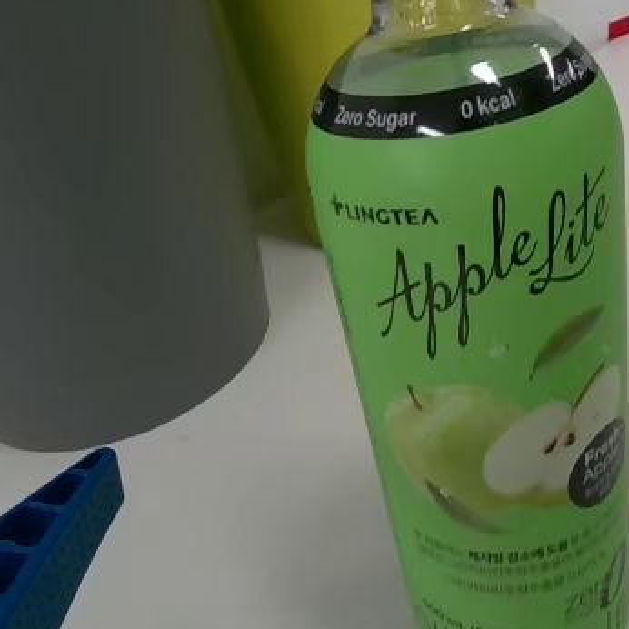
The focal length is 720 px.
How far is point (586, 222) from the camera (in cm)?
12.7
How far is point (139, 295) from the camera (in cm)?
29.4
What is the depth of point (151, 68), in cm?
26.8
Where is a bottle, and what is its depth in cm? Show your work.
Location: (475, 366)
Endpoints: (335, 294), (624, 228)
Span in the image = √((624 − 335)² + (294 − 228)²) = 296 px
Physical span ≈ 5.9 cm
Distance = focal length × physical span ÷ span in the image = 720 × 5.9 ÷ 296 = 14.4 cm
